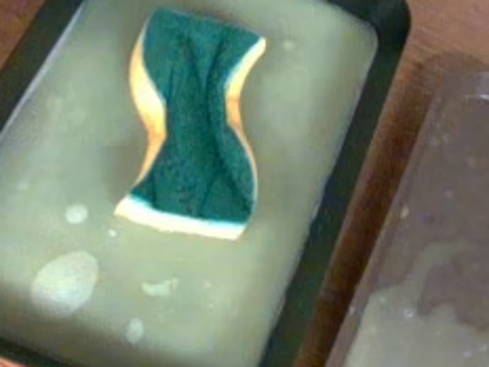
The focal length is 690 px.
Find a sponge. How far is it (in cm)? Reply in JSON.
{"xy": [192, 58], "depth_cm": 36.9}
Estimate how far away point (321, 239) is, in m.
0.382
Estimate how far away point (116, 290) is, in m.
0.349
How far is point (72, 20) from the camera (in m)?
0.388
